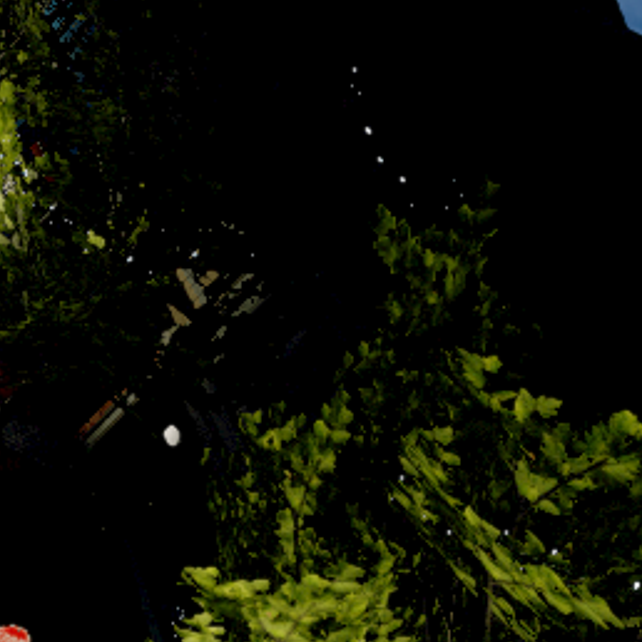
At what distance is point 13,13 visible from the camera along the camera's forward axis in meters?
19.5

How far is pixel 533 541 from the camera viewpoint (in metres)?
3.07

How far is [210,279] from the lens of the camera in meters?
15.2

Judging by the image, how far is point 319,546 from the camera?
4600 millimetres

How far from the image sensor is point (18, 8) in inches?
755

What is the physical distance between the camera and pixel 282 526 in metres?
4.65

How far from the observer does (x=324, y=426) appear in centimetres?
431

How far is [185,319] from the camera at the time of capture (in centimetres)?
1636
